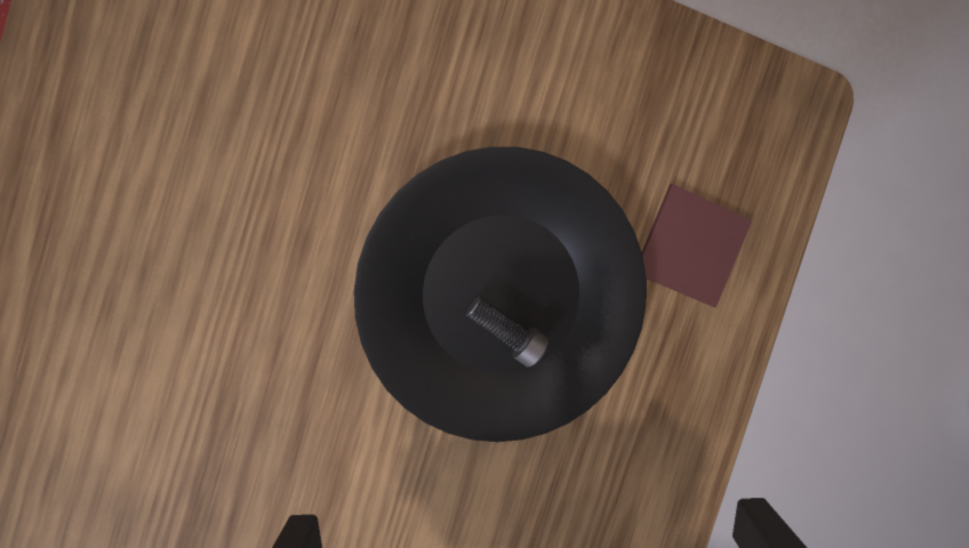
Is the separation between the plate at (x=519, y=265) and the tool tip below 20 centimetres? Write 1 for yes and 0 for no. 1
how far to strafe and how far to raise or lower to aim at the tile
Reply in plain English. Move the gripper 10.8 centimetres right and 3.8 centimetres up.
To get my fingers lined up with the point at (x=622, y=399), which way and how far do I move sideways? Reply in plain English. Should be 6.9 centimetres right.
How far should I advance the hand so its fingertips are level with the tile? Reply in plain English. I'd say 15.6 centimetres.
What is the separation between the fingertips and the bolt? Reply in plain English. That's about 11.9 centimetres.
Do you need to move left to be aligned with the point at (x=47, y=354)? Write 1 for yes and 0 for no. 1
